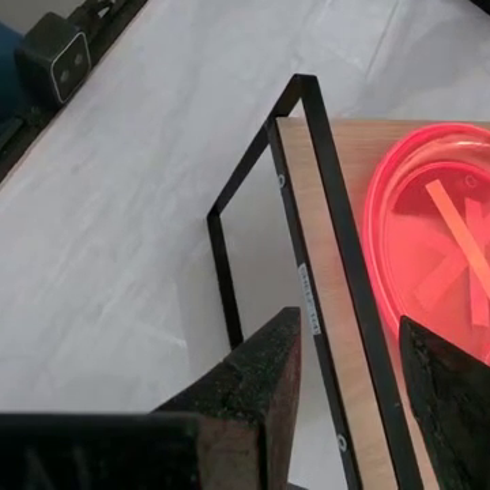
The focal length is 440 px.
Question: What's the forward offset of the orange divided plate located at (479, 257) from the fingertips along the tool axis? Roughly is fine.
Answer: 132mm.

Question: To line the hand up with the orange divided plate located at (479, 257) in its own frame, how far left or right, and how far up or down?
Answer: 89mm right; 36mm down.

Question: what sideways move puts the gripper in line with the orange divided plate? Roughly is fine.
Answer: 89mm right.

